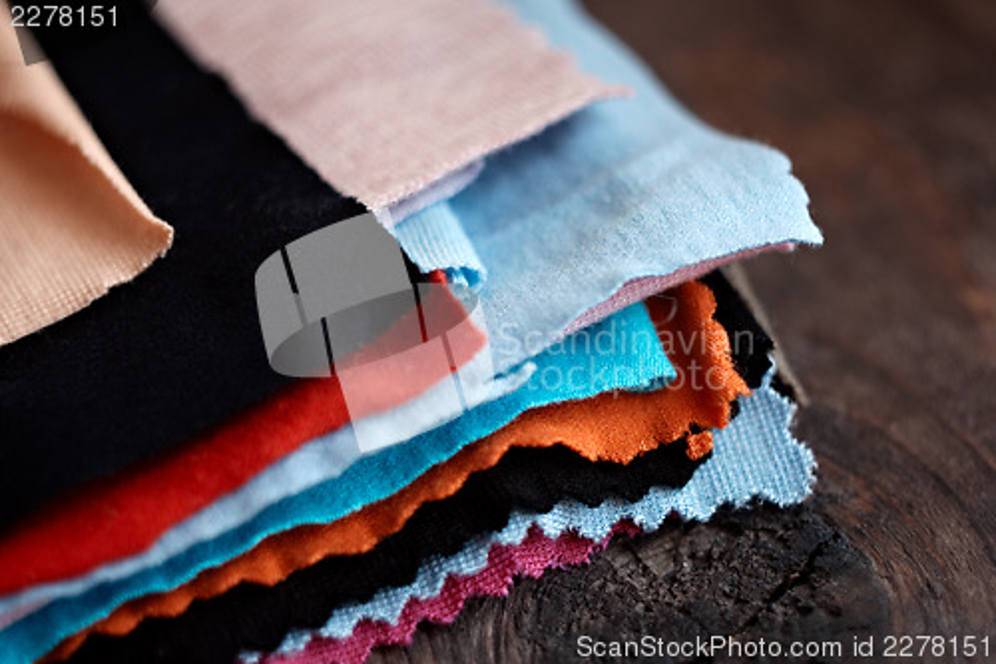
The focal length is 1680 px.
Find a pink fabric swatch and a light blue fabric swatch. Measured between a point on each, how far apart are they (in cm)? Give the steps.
Pink fabric swatch: at (662, 286), depth ≈ 18.7 cm
Light blue fabric swatch: at (710, 489), depth ≈ 19.2 cm
Gap across the image ≈ 2.4 cm
Depth gap = 19.2 − 18.7 = 0.5 cm
Straight-line distance = √(gap across the image² + depth gap²) = √(2.4² + 0.5²) = 2.5 cm
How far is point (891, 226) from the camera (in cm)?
23.4
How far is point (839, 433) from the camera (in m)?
0.203
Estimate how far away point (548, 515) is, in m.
0.187
